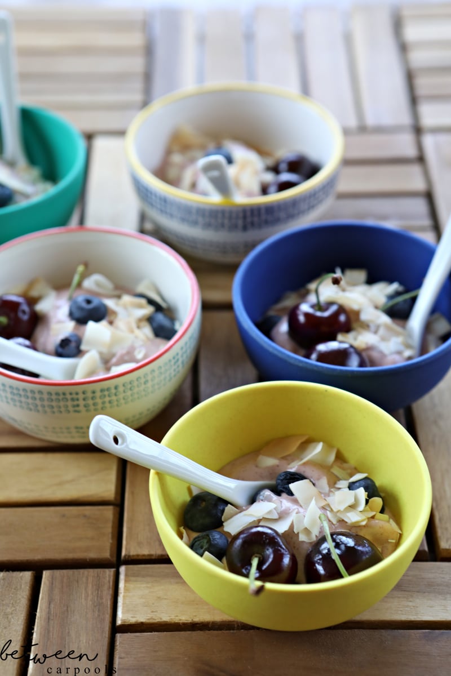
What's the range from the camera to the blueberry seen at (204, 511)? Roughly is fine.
approximately 45 cm
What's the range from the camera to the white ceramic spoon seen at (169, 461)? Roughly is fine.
approximately 44 cm
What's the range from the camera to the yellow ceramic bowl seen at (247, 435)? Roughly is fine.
approximately 49 cm
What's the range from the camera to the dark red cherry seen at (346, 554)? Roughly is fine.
approximately 43 cm
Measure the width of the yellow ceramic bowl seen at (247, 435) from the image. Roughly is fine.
approximately 11 cm
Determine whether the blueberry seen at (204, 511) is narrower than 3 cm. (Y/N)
Y
